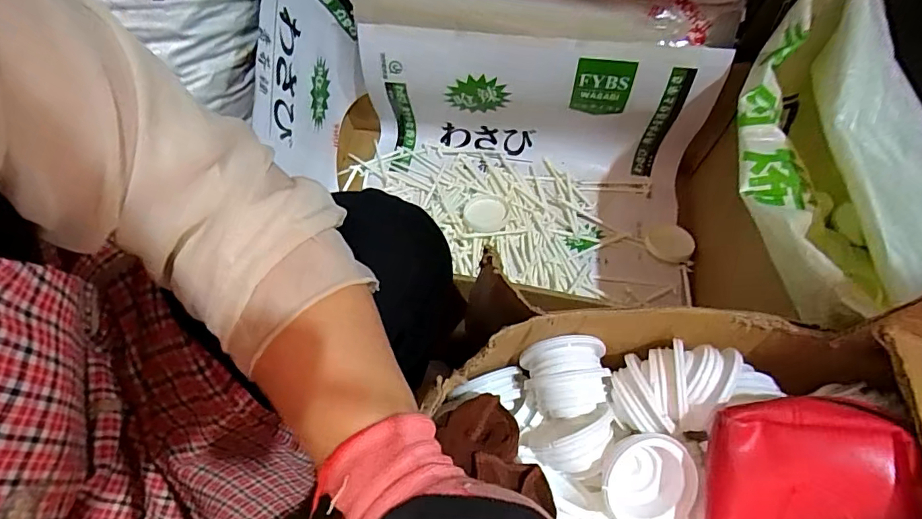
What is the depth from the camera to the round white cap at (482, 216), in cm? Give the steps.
Edges: (462, 215), (507, 214)
Real span across the line of sight ≈ 8.0 cm
Span in pixels = √((507 - 462)² + (215 - 214)²) = 45 px
Focal length ≈ 490 px
Depth = focal length · real span / span in pixels = 490 · 8.0 / 45 = 87.1 cm
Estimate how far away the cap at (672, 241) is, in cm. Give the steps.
Edges: (644, 244), (695, 244)
Real span across the line of sight ≈ 8.8 cm
Span in pixels = 695 - 644 = 51 px
Depth = focal length · real span / span in pixels = 490 · 8.8 / 51 = 84.5 cm
